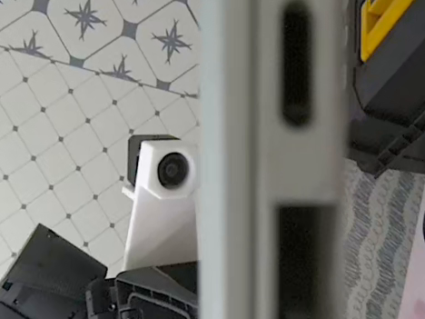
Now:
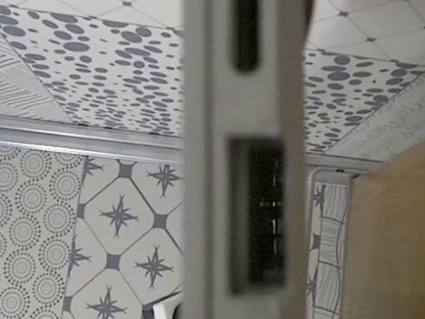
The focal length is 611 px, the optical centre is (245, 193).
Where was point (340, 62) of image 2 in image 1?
out of view
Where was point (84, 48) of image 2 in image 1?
out of view
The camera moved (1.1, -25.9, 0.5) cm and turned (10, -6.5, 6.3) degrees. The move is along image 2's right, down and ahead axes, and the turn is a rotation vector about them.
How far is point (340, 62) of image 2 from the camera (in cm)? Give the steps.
Same point in image 1: out of view, so can't triangulate
Depth by eye ≈ 47.1 cm
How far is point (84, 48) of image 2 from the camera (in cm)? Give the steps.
Same point in image 1: out of view, so can't triangulate
Depth by eye ≈ 51.1 cm
